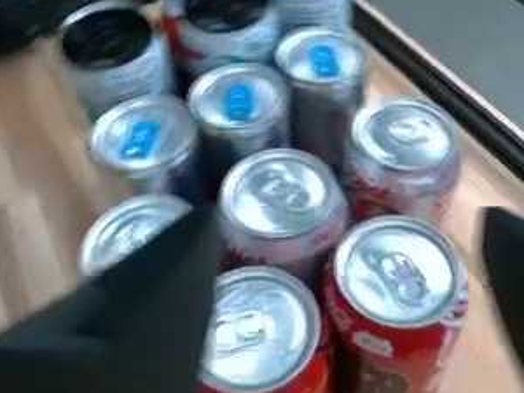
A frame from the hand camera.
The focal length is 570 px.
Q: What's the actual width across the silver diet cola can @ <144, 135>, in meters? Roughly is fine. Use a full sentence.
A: The physical width of the silver diet cola can @ <144, 135> comes out to 0.05 m.
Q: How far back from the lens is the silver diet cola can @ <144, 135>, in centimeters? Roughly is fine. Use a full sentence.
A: Looking through the camera, the silver diet cola can @ <144, 135> is about 29 cm away.
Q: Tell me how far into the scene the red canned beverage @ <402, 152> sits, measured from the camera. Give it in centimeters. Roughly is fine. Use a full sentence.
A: The estimated depth of the red canned beverage @ <402, 152> from the camera is 29 cm.
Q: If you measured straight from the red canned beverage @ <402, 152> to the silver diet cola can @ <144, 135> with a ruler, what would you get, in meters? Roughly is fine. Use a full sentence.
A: The distance separating the red canned beverage @ <402, 152> and the silver diet cola can @ <144, 135> is roughly 0.13 m.
